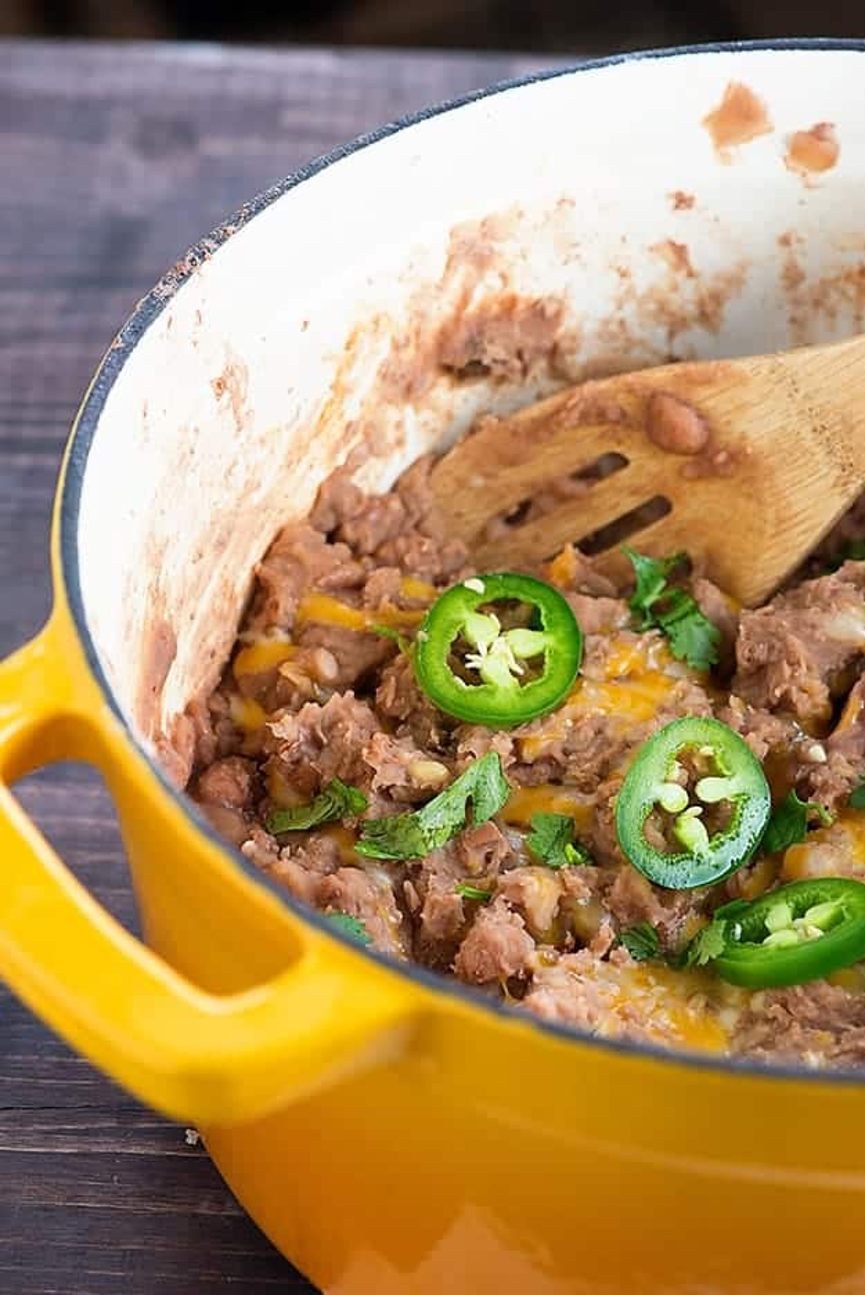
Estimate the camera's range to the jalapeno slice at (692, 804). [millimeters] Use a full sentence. From the lens, the jalapeno slice at (692, 804) is about 474 millimeters away.
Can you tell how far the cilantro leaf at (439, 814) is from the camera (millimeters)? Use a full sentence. From the look of it, the cilantro leaf at (439, 814) is 469 millimeters from the camera.
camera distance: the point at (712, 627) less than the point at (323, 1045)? nope
